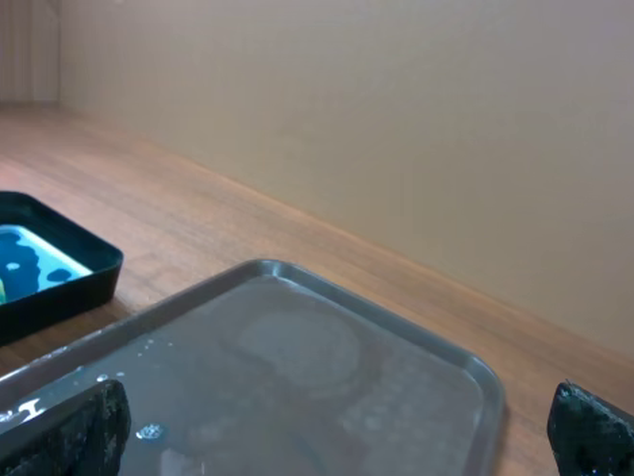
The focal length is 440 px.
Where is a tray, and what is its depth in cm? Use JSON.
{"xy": [296, 391], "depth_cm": 35.7}
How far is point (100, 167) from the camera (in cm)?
67.8
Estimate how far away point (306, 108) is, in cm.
67.8
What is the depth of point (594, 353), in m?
0.546
